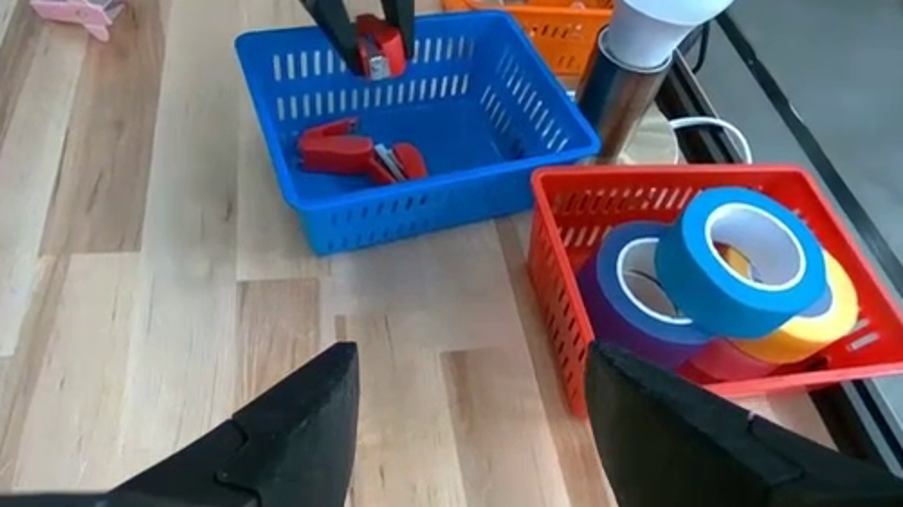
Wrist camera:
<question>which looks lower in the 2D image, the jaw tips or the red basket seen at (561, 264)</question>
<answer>The jaw tips.</answer>
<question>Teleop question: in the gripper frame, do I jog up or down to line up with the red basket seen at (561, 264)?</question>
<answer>Down.</answer>
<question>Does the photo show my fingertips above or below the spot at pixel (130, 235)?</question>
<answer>Below.</answer>
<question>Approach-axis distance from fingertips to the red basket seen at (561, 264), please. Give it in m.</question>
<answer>0.129 m.</answer>
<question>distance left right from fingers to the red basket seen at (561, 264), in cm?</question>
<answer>4.5 cm to the right.</answer>
